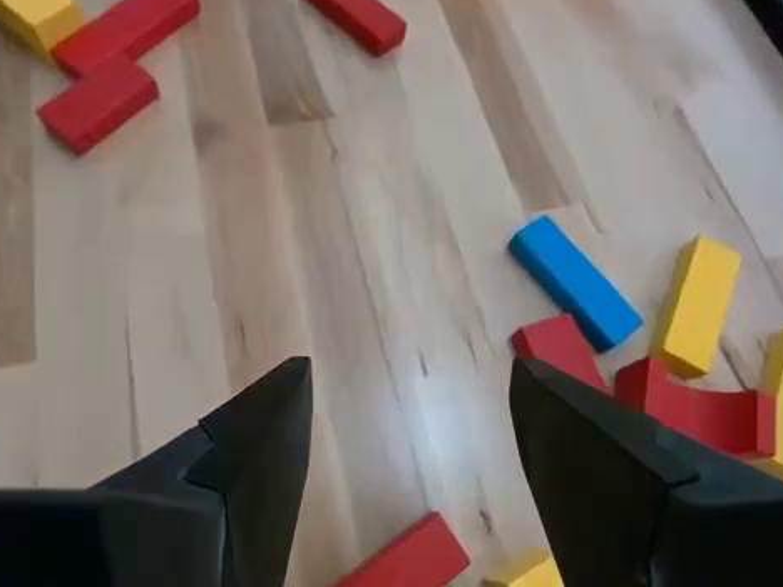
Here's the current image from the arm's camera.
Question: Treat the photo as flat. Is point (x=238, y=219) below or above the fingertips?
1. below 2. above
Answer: 2

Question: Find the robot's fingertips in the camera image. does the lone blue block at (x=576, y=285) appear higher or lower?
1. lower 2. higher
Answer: 2

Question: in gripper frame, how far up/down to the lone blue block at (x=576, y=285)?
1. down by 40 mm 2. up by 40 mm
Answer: 1

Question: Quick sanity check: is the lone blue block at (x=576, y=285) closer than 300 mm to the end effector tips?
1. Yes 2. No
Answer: 1

